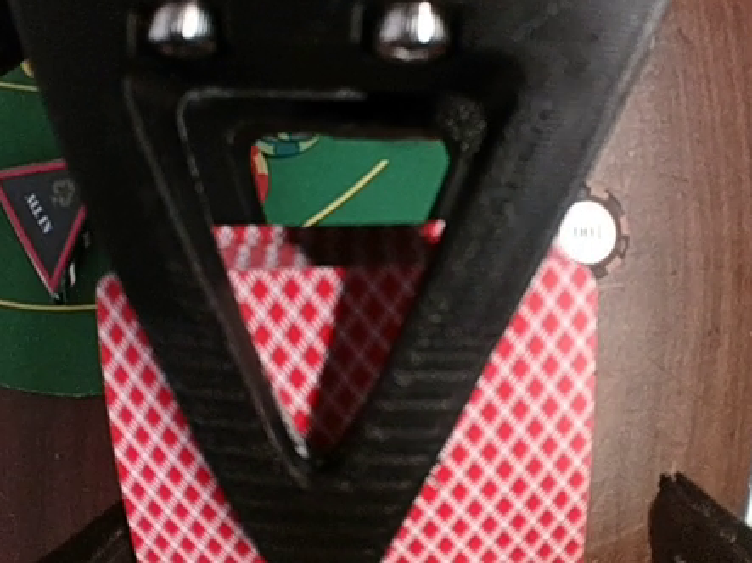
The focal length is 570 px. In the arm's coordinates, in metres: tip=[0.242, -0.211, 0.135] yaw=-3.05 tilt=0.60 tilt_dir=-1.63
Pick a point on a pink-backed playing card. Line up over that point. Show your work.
Pink-backed playing card: pixel (493, 535)
Where the gripper would land: (421, 513)
Gap right in the image ~ 0.007 m
Gap up in the image ~ 0.007 m (as if seen from straight overhead; perspective puts the point's pixel below the landing spot)
Image right, in the arm's axes = (cos(yaw), sin(yaw)) = (cos(-3.05), sin(-3.05)) = (-0.996, -0.091)
Image up, in the arm's axes = (-sin(yaw), cos(yaw)) = (0.091, -0.996)
Move = gap right * image right + gap up * image up = 0.007 * (-0.996, -0.091) + 0.007 * (0.091, -0.996) = (-0.006, -0.008) m
New position = tip + move = (0.242, -0.211) + (-0.006, -0.008) = (0.236, -0.219) m
Length of the move = sqrt((-0.006)**2 + (-0.008)**2) = 0.010 m
Lined up before the move (within 0.02 m)? 0.010 < 0.02, so yes
